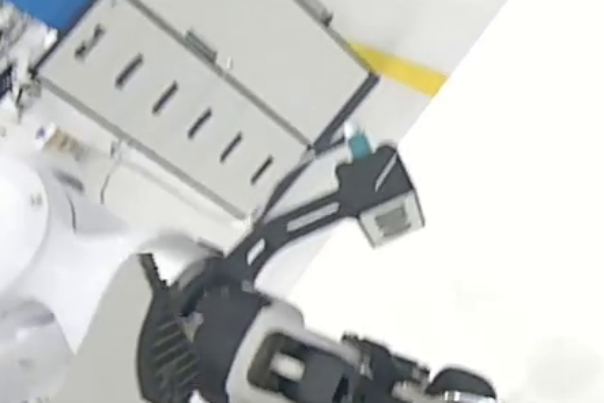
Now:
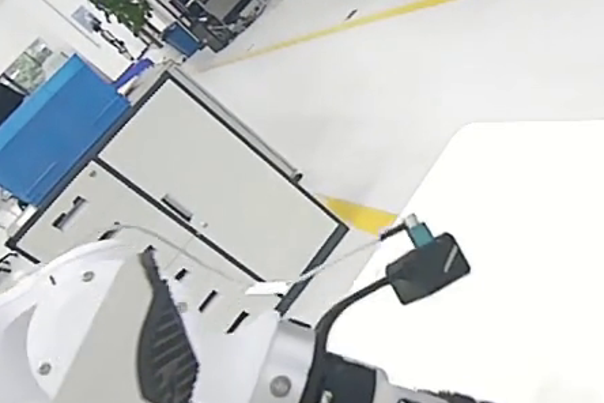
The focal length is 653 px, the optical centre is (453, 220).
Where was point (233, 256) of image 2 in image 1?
[260, 100]
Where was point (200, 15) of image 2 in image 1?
out of view
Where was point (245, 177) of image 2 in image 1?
[273, 16]
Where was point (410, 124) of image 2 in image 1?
out of view
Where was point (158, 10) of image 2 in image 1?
out of view
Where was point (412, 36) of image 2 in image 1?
out of view
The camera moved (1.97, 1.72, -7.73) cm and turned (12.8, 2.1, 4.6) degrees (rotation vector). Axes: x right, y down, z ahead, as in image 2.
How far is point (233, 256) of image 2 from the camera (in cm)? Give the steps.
Same point in image 1: (260, 100)
Lens distortion: small
Without the rotation = (260, 100) rotated by (-12.8, -2.1, -4.6) degrees = (233, 263)
Shift in y = 263 - 256 = 7 px, too small to triangulate
Depth ≈ 258.1 cm
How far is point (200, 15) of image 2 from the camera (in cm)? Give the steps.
Same point in image 1: out of view, so can't triangulate
Depth ≈ 633.9 cm
